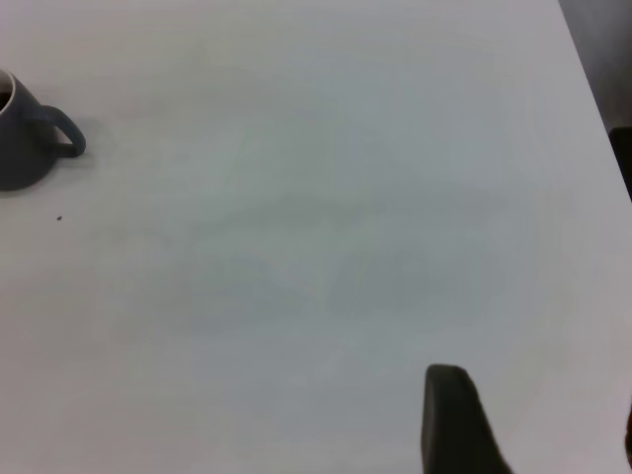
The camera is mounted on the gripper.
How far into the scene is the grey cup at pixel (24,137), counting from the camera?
0.543 m
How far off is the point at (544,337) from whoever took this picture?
0.501 m
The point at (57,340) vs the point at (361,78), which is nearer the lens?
The point at (57,340)
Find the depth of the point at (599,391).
0.479 m
